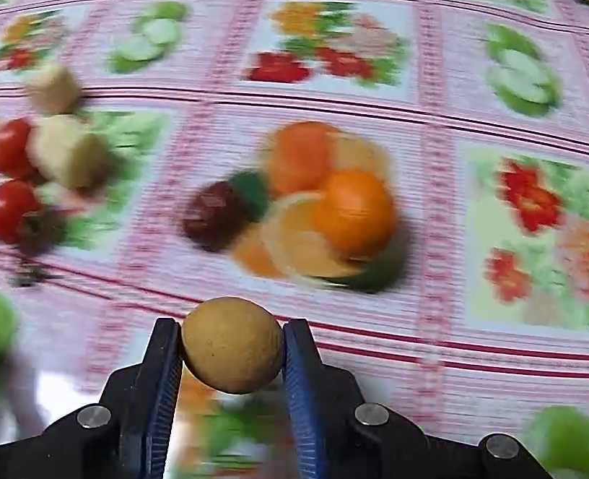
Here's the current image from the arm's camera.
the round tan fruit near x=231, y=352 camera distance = 10.9cm
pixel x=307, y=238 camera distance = 18.6cm
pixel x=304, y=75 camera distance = 24.2cm
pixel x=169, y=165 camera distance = 21.1cm
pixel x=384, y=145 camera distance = 21.2cm
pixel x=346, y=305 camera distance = 17.0cm
